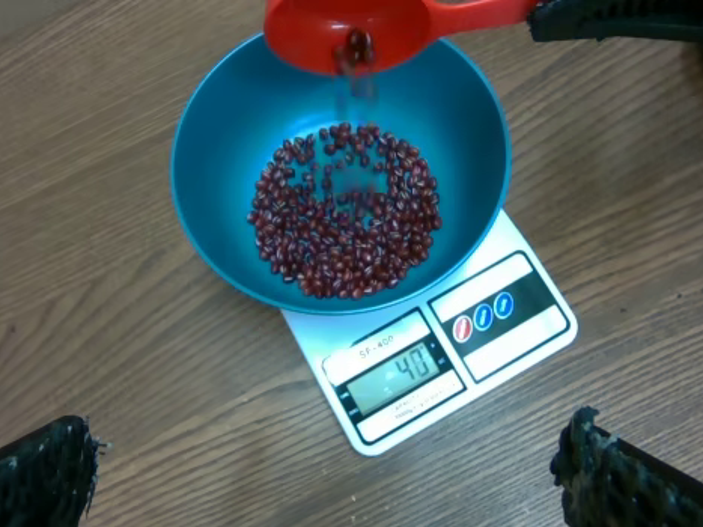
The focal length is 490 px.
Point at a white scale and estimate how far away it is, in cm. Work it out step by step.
Pixel: (407, 360)
Edges: (322, 388), (542, 267)
Apparent span = √((542 − 322)² + (388 − 267)²) = 251 px
Actual span ≈ 15.1 cm
Distance = focal length × actual span / apparent span = 490 × 15.1 / 251 = 29.5 cm
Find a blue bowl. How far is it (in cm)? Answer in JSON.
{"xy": [259, 104], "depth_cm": 29.0}
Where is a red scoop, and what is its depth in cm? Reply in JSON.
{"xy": [309, 24], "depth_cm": 18.5}
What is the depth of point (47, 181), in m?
0.37
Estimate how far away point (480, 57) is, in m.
0.37
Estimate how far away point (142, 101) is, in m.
0.39
